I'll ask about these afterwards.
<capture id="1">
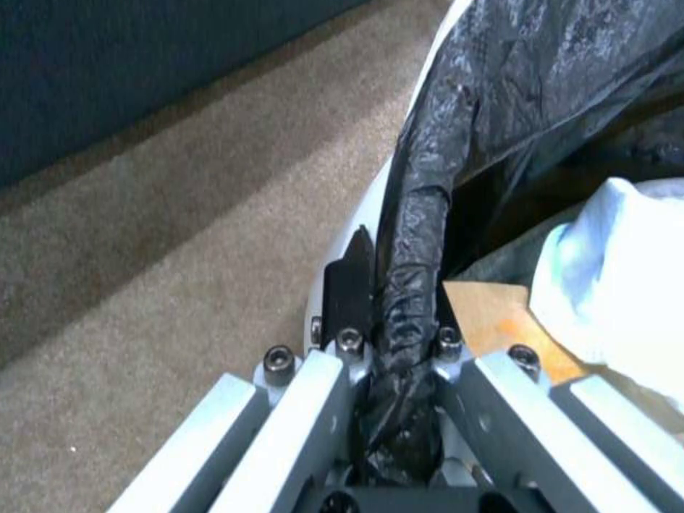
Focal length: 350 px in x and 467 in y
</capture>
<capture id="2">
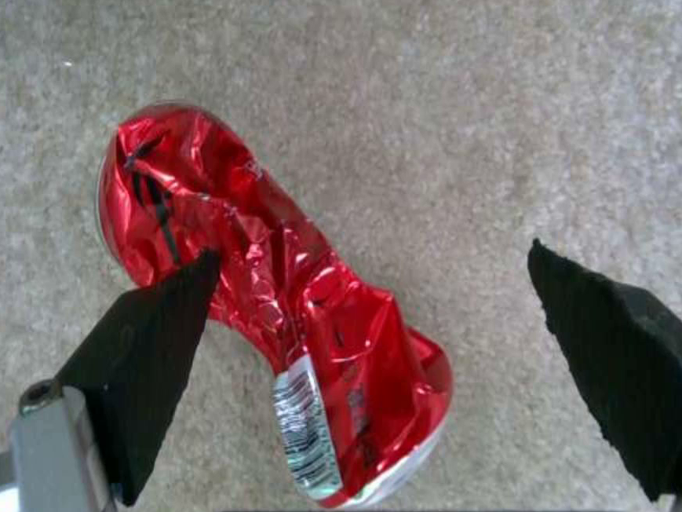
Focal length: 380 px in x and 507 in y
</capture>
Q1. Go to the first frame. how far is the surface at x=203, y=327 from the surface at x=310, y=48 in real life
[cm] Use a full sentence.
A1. The distance separating the surface at x=310, y=48 and the surface at x=203, y=327 is roughly 37.8 cm.

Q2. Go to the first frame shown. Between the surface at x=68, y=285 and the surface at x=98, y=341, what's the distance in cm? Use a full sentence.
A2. The vector from the surface at x=68, y=285 to the surface at x=98, y=341 has a length of 5.8 cm.

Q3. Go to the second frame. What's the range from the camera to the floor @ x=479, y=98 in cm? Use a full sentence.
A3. Measured from the camera, the floor @ x=479, y=98 is 16.5 cm away.

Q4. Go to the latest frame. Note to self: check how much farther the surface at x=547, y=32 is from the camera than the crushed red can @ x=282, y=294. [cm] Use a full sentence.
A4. Taking the crushed red can @ x=282, y=294 as the reference, the surface at x=547, y=32 is farther away by 5.1 cm.

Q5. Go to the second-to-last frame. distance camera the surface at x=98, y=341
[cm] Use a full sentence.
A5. By my estimate, the surface at x=98, y=341 is 35.4 cm from the camera.

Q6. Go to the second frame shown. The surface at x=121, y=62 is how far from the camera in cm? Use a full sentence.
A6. The surface at x=121, y=62 sits 17.2 cm from the camera.

